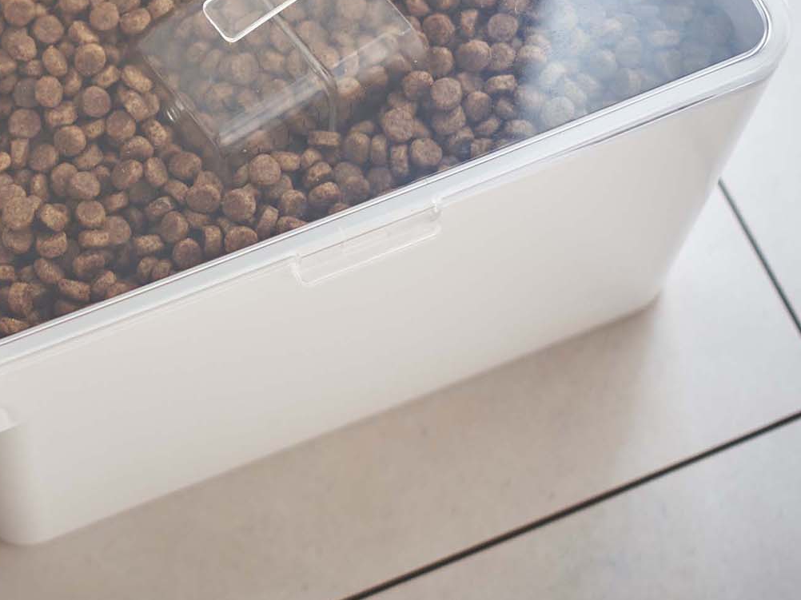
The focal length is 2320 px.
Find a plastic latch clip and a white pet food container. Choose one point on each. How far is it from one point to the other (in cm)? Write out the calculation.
Plastic latch clip: at (368, 247), depth ~ 80.8 cm
White pet food container: at (319, 274), depth ~ 81.1 cm
Gap across the image ~ 1.9 cm
Depth gap = 81.1 - 80.8 = 0.3 cm
Straight-line distance = sqrt(gap across the image**2 + depth gap**2) = sqrt(1.9**2 + 0.3**2) = 1.9 cm
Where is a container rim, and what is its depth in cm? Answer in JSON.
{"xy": [332, 225], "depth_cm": 79.4}
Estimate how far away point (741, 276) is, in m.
1.03
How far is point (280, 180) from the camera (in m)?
0.81
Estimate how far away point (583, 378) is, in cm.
100.8
